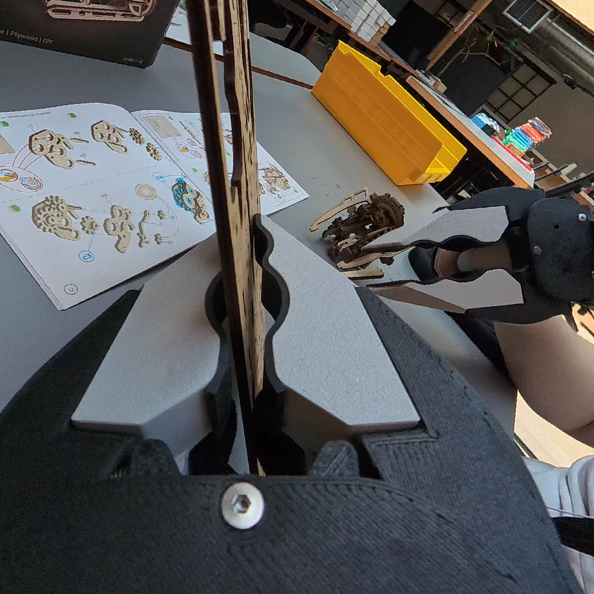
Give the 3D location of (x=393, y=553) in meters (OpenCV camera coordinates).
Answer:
(0.011, 0.031, 0.052)

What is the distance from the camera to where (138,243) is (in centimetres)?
21.3

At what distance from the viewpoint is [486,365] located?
0.447m

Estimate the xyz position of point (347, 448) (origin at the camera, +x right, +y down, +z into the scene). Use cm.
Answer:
(0.7, 2.4, 6.5)

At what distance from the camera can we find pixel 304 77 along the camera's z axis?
74.5cm

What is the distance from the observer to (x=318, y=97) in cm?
69.1

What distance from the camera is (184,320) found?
8.5 cm

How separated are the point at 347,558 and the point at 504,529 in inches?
0.96

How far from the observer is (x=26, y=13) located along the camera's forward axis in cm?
22.4

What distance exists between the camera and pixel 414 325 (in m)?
0.394

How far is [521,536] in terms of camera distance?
59 mm

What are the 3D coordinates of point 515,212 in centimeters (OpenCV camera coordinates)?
(14.9, -6.3, 26.9)

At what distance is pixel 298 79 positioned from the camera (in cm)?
69.8
